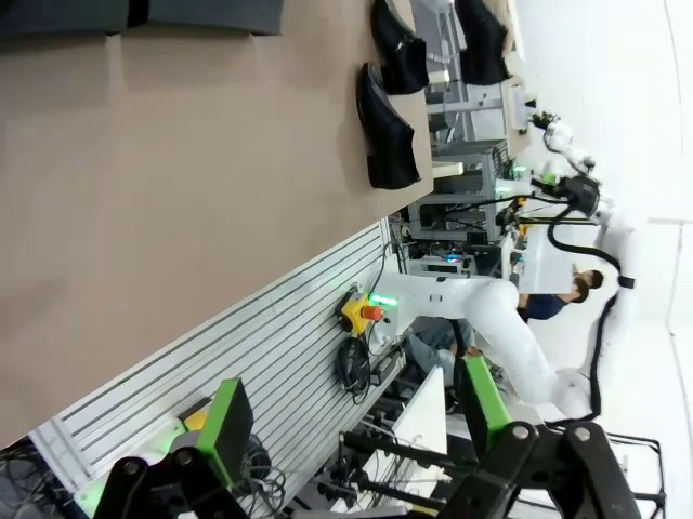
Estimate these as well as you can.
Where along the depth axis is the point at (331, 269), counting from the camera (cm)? about 96.6 cm
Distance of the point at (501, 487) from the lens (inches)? about 3.1 in
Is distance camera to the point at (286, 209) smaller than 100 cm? yes
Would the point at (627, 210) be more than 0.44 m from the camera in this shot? yes
